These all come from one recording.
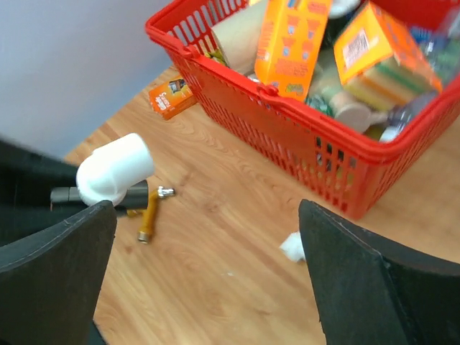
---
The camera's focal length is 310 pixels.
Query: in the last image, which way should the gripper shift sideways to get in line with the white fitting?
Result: left
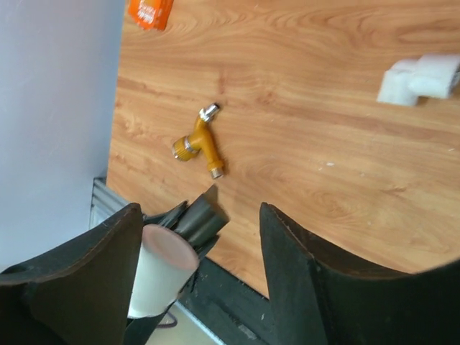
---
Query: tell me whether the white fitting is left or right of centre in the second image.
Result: right
